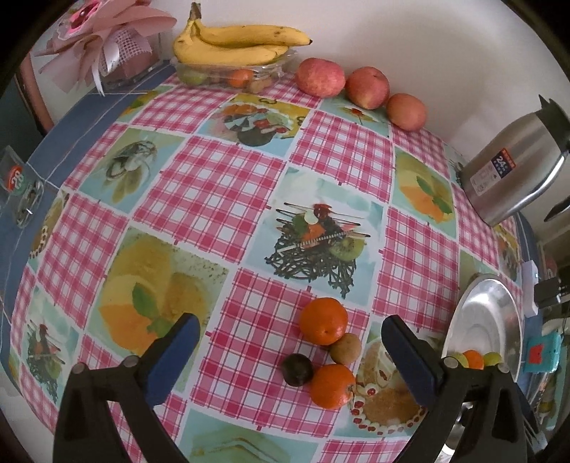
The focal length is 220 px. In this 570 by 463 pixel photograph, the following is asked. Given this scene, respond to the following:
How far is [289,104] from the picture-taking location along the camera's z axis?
10.54 inches

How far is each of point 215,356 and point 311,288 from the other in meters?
0.098

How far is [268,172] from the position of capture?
8.55 inches

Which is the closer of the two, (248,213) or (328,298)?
(328,298)

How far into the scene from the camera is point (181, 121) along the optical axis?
0.225 m

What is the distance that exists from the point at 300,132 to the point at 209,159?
11.7cm

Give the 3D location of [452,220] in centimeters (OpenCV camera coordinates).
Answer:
(23.0, -4.3, 24.3)

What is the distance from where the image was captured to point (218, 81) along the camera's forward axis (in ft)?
0.845

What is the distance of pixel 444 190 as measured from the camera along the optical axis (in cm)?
26.0

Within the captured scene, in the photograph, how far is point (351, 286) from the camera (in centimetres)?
19.0

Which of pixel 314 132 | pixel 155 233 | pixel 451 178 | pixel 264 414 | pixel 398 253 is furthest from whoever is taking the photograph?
pixel 451 178

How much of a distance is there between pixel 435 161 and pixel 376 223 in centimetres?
21.0

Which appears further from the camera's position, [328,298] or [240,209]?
[240,209]

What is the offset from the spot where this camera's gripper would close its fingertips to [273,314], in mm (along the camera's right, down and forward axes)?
(-13, 16, 41)

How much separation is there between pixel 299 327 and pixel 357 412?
100 millimetres

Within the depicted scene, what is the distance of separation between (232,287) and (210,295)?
2.0cm

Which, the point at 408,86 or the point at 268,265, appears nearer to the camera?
the point at 268,265

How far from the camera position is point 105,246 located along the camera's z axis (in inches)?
6.34

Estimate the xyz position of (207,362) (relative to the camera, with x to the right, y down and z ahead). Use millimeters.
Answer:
(-65, 88, 148)

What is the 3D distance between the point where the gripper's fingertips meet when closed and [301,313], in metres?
0.030

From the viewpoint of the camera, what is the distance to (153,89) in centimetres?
25.2

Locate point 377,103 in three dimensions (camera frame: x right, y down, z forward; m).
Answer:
(0.146, -0.244, 0.280)

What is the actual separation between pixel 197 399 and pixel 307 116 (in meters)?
0.343

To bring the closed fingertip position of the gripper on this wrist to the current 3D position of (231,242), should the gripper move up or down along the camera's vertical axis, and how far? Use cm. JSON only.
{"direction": "up", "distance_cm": 4.2}

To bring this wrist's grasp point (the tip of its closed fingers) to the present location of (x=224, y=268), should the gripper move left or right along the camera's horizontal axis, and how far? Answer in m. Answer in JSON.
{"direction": "left", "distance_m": 0.054}

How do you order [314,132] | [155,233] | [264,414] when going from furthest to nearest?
[314,132], [155,233], [264,414]

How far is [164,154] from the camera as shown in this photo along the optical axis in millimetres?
206
